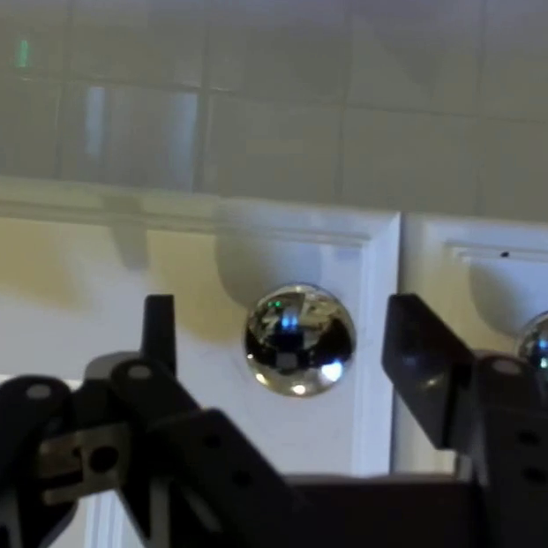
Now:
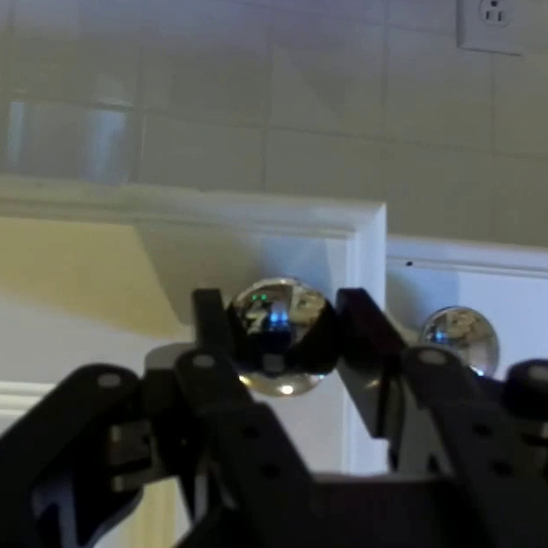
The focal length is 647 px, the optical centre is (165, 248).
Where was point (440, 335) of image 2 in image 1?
[545, 344]
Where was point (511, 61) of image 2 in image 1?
out of view
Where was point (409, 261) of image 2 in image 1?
[504, 252]
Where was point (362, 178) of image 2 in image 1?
[455, 160]
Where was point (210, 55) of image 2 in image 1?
[284, 29]
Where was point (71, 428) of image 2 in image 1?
on the gripper
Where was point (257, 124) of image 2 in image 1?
[335, 103]
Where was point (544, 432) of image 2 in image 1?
on the gripper
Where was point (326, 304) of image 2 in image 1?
moved
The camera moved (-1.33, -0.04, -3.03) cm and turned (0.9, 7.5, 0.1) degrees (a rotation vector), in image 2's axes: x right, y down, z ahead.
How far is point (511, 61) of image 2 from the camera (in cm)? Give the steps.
Same point in image 1: out of view, so can't triangulate
Depth by eye ≈ 65.3 cm
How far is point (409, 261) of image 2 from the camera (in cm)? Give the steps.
Same point in image 1: (504, 252)
Lens distortion: small
With the camera's turn undone = (504, 252) rotated by (-0.9, -7.5, -0.1) degrees = (403, 261)
Parallax in x = 403 - 409 = -6 px, too small to triangulate
Depth by eye ≈ 25.4 cm
